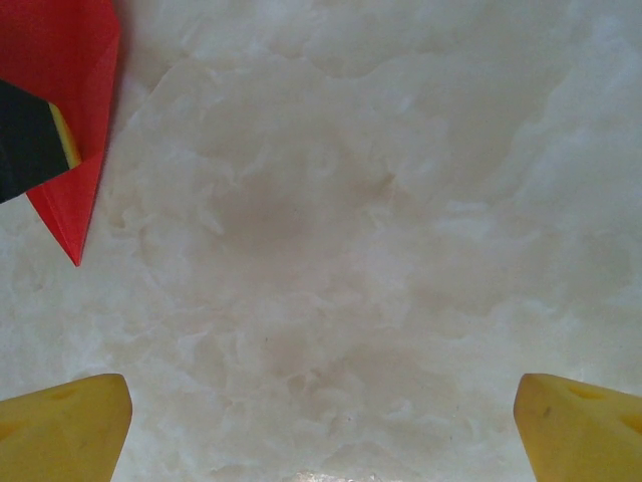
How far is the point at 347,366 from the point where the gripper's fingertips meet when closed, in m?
0.070

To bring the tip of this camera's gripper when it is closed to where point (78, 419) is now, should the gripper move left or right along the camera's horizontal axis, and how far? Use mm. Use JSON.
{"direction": "left", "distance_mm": 48}

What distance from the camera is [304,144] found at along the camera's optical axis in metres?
0.171

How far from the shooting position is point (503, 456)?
13.6cm

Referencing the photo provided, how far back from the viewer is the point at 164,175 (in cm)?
20.8

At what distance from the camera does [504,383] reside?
0.136m

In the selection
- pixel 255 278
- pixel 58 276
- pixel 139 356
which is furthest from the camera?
pixel 58 276

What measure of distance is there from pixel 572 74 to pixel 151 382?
0.231 meters

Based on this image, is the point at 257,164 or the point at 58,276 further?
the point at 58,276

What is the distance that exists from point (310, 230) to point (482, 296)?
73 mm

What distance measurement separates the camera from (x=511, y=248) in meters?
0.136

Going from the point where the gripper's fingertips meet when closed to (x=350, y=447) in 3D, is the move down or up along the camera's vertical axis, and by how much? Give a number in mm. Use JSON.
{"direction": "down", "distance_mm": 47}

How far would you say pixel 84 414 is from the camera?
0.077 metres

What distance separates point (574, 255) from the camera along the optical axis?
128mm

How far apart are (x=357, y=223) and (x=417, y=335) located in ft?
0.163

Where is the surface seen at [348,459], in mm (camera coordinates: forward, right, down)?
(161, 11, 88)

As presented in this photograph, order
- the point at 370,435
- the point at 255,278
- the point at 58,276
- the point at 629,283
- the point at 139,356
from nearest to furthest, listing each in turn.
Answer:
the point at 629,283, the point at 370,435, the point at 255,278, the point at 139,356, the point at 58,276

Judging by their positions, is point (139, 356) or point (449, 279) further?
point (139, 356)

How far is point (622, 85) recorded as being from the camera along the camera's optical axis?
0.402 ft

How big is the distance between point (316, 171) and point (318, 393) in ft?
0.309

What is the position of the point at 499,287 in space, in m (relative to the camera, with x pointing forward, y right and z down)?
(0.137, 0.062, 0.015)

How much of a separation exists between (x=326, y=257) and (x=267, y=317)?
0.132 feet

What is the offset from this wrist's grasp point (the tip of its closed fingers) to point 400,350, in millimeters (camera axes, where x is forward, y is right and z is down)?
(59, 30, 5)

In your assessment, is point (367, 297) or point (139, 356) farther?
point (139, 356)

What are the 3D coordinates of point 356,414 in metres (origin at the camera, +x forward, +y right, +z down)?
(0.160, 0.014, 0.068)

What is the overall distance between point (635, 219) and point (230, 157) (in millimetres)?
160

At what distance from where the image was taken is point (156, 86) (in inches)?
8.28
